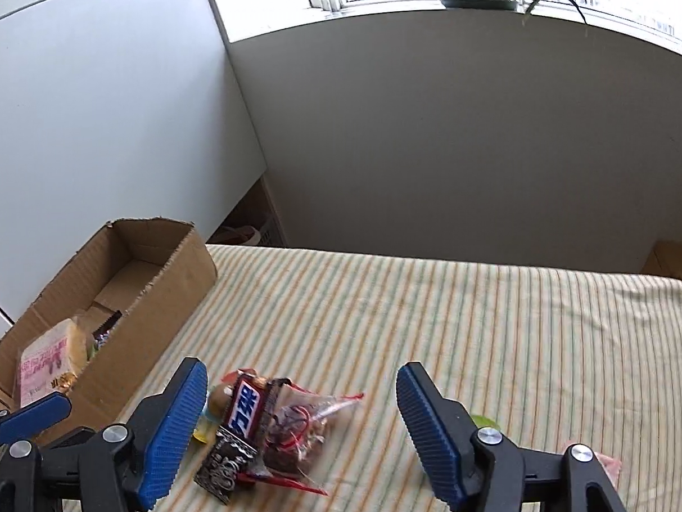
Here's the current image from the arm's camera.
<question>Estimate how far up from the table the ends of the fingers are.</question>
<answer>9.8 cm</answer>
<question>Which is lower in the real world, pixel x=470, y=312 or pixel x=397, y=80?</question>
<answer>pixel x=470, y=312</answer>
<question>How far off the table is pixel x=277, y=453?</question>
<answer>3.0 cm</answer>
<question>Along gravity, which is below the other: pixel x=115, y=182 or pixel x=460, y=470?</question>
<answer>pixel x=115, y=182</answer>
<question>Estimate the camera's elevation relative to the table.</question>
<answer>21.1 cm</answer>
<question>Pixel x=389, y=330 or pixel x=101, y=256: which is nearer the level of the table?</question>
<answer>pixel x=389, y=330</answer>
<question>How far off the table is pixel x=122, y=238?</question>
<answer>3.5 cm</answer>
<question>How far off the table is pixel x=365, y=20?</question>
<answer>16.9 cm</answer>
